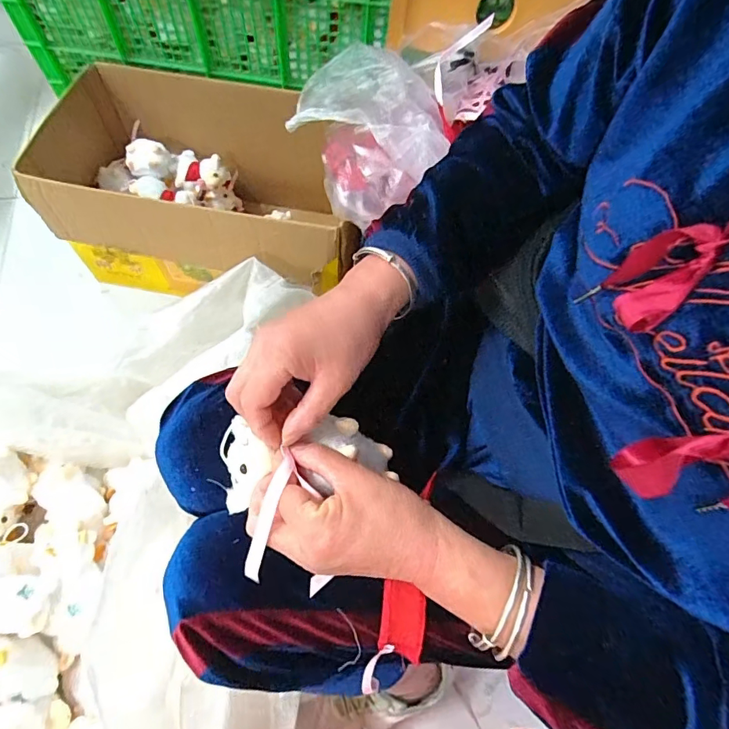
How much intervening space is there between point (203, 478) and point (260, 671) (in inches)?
6.01

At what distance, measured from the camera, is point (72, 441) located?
1.988ft

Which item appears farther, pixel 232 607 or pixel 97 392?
pixel 97 392

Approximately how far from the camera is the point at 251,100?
810 millimetres

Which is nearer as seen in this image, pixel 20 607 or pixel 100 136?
pixel 20 607

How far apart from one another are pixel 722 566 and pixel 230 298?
0.625 metres

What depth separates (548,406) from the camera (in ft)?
1.113

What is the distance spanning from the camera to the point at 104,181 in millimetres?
845

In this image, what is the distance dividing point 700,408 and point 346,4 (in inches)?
29.27

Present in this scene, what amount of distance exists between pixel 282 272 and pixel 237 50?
39.2 cm

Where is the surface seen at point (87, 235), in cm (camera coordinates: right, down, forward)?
(-47.3, -21.9, 74.7)

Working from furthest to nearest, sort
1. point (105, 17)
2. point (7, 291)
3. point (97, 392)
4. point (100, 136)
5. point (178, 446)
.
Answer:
point (7, 291) > point (100, 136) > point (105, 17) > point (97, 392) > point (178, 446)

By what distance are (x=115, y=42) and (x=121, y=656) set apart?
3.035ft

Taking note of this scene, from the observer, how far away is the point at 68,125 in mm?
783

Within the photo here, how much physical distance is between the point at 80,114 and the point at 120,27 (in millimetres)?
161

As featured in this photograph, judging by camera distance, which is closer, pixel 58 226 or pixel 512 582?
pixel 512 582

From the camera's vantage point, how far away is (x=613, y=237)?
26.6cm

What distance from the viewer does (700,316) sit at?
0.223 meters

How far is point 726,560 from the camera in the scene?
241 mm

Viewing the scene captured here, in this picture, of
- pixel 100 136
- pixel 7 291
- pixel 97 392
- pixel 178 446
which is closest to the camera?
pixel 178 446

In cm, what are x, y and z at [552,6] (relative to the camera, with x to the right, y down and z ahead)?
(24.2, -46.5, 60.1)

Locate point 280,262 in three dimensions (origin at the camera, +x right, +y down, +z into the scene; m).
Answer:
(-0.139, -0.165, 0.731)

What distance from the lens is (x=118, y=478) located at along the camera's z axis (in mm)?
667
